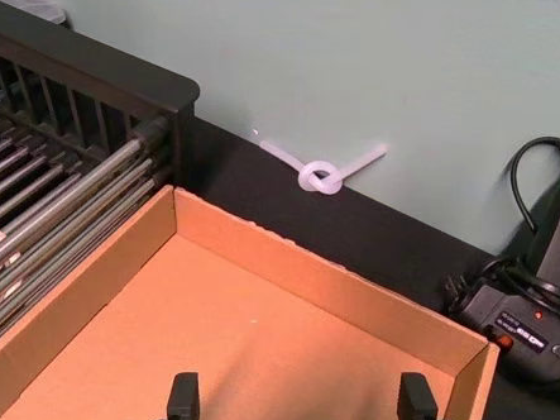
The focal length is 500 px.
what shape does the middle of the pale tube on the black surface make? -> A rounded loop, like a knot
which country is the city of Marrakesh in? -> Morocco
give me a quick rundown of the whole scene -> A cardboard box sits in front, with two dark gripper fingertips at the bottom edge of the view. Behind it, a pale pinkish tube lies on a black surface against a grey wall. There's a black rack with metal rods on the left and a dark device with a cable and a small red light on the right.
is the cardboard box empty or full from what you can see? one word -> Empty
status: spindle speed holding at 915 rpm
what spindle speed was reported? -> The reported spindle speed is 915 rpm.
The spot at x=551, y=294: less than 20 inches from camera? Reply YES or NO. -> YES.
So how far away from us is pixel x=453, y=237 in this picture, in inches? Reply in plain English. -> I'd say 13.4 inches.
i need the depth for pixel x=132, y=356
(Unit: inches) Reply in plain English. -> It's roughly 10.2 inches from the lens.
